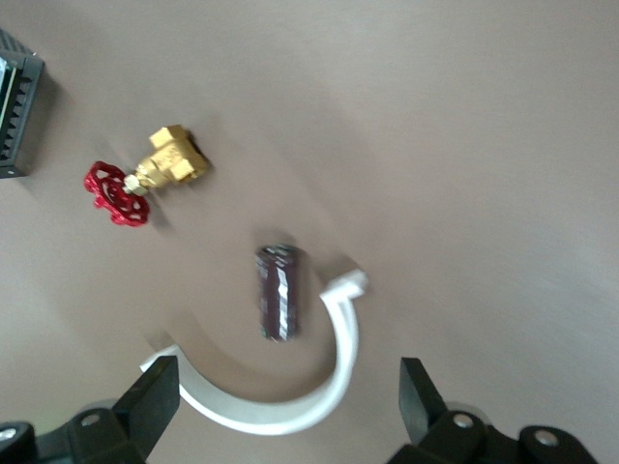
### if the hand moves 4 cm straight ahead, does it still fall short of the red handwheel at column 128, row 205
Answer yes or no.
Yes.

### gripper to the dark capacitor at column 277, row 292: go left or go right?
Left.

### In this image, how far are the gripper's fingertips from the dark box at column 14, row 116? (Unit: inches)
11.0 in.

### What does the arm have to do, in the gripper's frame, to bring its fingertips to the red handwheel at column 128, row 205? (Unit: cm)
11.9 cm left; 7.5 cm up; 10.4 cm forward.

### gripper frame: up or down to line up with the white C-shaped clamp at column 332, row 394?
Down.

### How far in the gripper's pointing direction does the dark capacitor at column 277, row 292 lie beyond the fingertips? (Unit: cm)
9.1 cm.

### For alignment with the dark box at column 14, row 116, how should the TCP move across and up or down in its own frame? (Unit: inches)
8.2 in left; 5.5 in up.

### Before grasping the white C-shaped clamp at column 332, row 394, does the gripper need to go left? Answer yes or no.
No.

